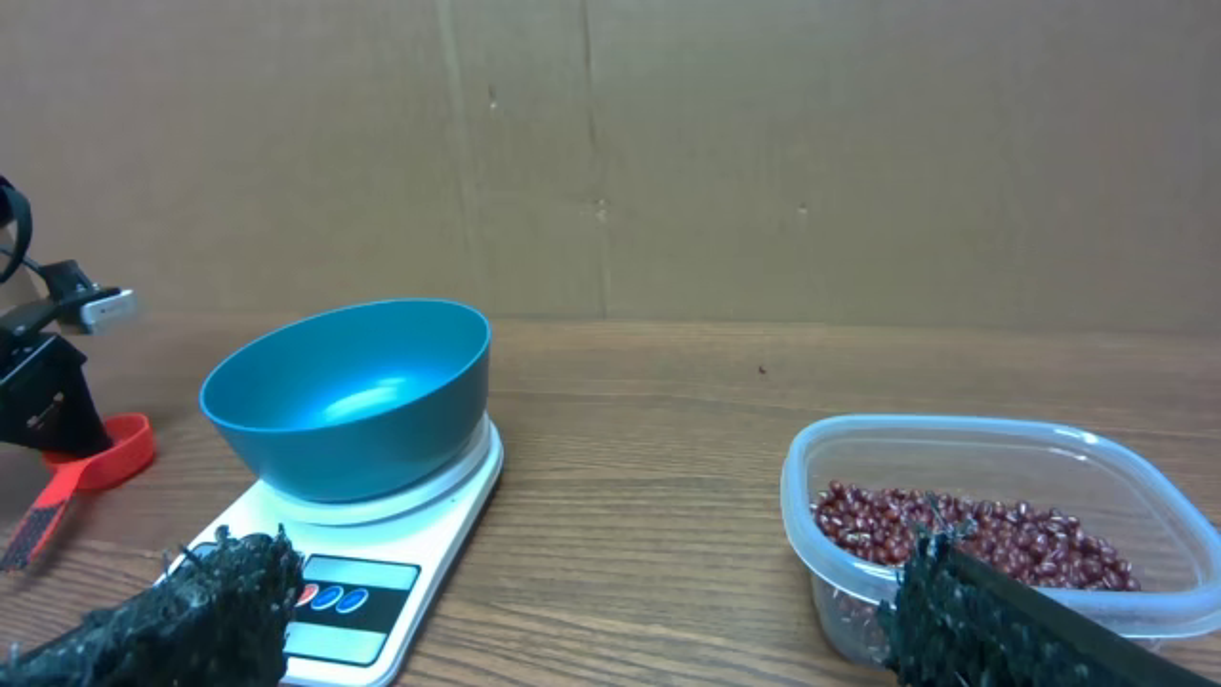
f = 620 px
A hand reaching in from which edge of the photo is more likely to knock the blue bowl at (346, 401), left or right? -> left
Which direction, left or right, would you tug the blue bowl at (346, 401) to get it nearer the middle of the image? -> right
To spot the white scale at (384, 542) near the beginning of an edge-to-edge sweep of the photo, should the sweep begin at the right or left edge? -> left
